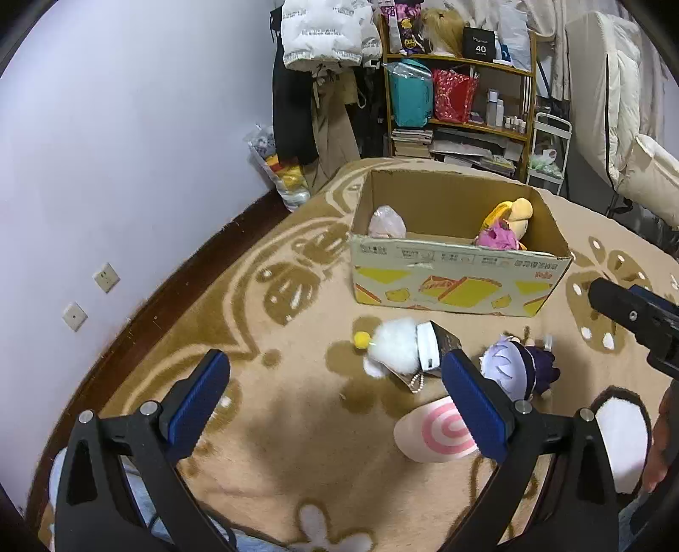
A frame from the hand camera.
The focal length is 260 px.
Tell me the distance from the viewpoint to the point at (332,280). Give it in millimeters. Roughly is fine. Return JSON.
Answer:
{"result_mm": 355}
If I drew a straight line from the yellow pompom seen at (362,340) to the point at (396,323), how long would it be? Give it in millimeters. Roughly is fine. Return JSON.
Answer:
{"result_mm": 37}
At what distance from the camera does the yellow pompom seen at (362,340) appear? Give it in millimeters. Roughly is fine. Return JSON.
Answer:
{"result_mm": 235}
